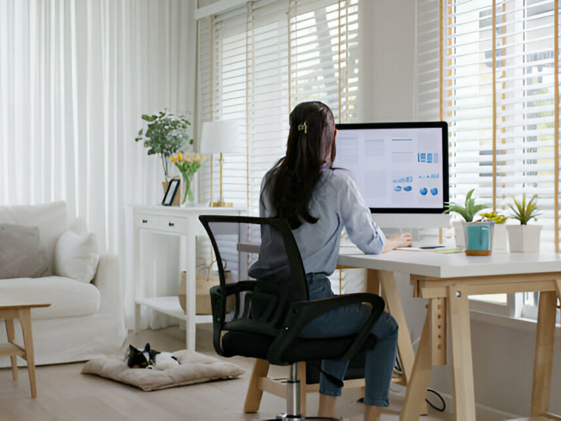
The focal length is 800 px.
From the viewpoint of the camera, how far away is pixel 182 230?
176 inches

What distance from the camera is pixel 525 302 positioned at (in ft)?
10.0

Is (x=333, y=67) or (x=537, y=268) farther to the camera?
(x=333, y=67)

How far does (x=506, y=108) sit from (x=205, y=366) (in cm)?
185

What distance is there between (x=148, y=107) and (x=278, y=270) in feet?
10.5

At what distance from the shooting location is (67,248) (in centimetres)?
438

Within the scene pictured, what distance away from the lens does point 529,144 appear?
2.99 meters

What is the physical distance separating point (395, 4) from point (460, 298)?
1720mm

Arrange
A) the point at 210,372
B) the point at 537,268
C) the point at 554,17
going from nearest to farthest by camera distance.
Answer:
the point at 537,268 < the point at 554,17 < the point at 210,372

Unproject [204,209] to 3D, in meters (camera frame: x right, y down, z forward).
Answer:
(-0.42, 0.00, 4.38)

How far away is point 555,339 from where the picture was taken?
287 centimetres

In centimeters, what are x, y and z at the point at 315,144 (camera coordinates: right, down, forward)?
(11, -21, 255)

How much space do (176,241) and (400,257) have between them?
3070 mm

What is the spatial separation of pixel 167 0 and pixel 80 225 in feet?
5.56

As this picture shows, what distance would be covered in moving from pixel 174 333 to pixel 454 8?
9.10 feet

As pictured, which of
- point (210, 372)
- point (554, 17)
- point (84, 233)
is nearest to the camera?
point (554, 17)

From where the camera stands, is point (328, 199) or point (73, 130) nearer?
point (328, 199)

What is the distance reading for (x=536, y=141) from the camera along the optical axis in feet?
9.80

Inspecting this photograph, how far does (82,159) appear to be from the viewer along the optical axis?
509 cm

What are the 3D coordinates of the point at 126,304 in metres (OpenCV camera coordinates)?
(-1.00, 0.61, 5.26)

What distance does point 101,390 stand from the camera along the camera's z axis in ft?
12.0

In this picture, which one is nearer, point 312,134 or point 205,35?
point 312,134

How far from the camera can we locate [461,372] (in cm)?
235
